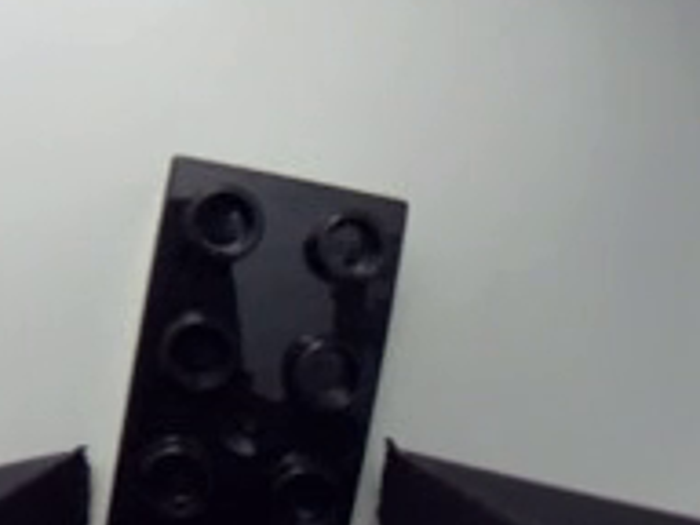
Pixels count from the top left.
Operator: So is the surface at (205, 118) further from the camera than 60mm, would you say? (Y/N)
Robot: Y
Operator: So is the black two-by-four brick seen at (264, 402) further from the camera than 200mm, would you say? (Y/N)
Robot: N
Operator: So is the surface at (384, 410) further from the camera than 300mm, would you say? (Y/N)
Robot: N
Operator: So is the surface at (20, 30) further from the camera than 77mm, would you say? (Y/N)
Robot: Y
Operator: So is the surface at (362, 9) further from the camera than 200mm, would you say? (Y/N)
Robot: N
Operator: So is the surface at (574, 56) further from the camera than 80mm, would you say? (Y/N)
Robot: Y
